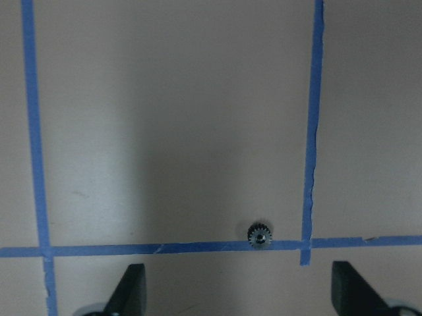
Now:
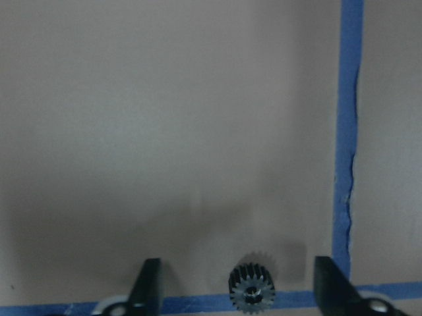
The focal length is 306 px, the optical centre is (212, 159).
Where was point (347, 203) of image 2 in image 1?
[310, 193]
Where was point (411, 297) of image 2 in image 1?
[345, 246]
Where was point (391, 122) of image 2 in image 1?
[333, 152]
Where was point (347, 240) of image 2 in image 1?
[310, 213]
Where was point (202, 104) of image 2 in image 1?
[238, 140]
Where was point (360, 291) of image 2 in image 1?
[316, 241]
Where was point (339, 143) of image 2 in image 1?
[306, 162]
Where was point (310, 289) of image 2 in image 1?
[291, 240]
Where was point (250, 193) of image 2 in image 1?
[260, 186]
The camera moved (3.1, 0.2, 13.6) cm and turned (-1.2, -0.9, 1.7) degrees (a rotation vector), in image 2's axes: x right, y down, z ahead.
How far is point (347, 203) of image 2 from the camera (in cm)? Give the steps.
Match in image 1: (310, 193)
Lens distortion: small
Without the rotation = (310, 193) rotated by (1.2, 0.9, -1.7) degrees = (316, 184)
Disparity in x = 316 - 347 = -31 px
Pixels from centre = 316 - 212 = 104 px
Depth = (focal length · move right - pixels from centre · move ahead) / disparity = (306 · 3.1 - 104 · 13.6) / (-31) = (948.6 - 1414.4) / (-31) = -465.8 / (-31) = 15.0 cm
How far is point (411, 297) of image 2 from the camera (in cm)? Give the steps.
Match in image 1: (345, 246)
Lens distortion: small
Without the rotation = (345, 246) rotated by (1.2, 0.9, -1.7) degrees = (352, 236)
Disparity in y = 236 - 297 = -61 px
Pixels from centre = 236 - 159 = 77 px
Depth = (focal length · move down - pixels from centre · move ahead) / disparity = (306 · 0.2 - 77 · 13.6) / (-61) = (61.2 - 1047.2) / (-61) = -986 / (-61) = 16.2 cm
